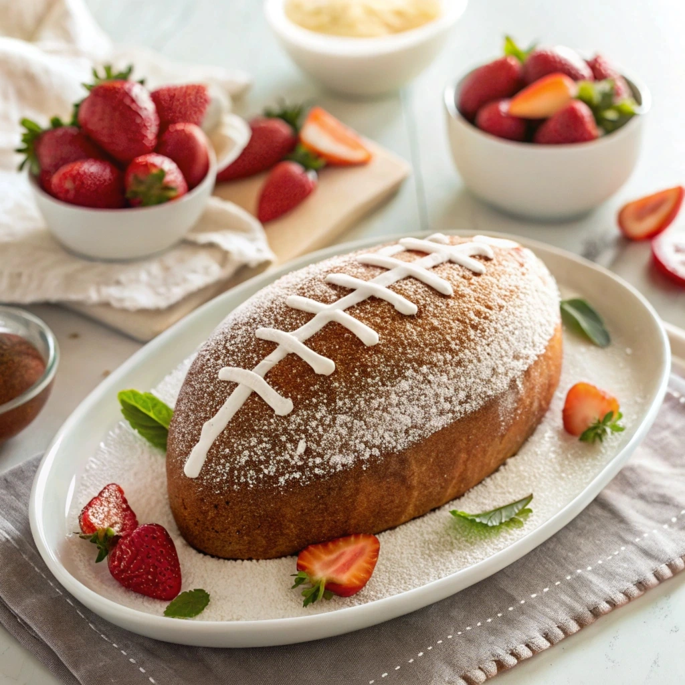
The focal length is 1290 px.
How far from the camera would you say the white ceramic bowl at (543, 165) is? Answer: 82.9 cm.
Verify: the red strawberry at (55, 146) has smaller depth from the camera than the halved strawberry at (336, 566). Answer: No.
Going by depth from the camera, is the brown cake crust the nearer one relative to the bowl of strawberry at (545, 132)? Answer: Yes.
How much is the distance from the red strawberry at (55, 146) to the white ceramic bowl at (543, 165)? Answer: 30.9 cm.
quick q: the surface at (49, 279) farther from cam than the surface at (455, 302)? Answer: Yes.
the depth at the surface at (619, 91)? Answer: 84.1 cm.
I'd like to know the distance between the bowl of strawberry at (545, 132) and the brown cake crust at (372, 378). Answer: 27.5 cm.
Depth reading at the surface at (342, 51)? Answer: 97.9 cm.
